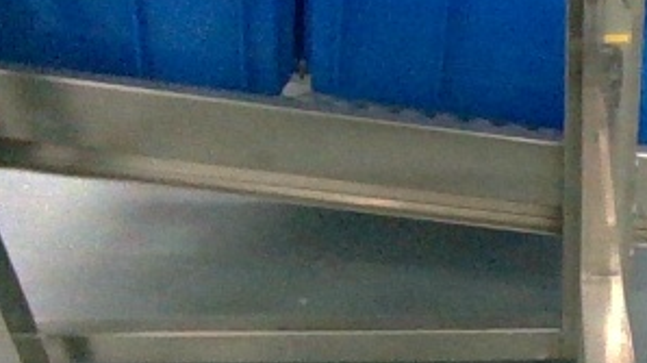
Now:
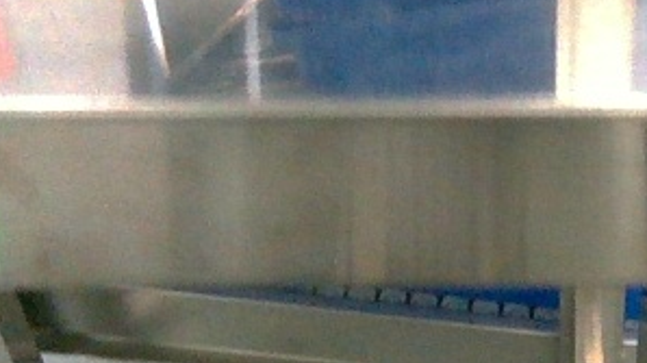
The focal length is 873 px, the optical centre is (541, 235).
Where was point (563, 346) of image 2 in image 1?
[568, 159]
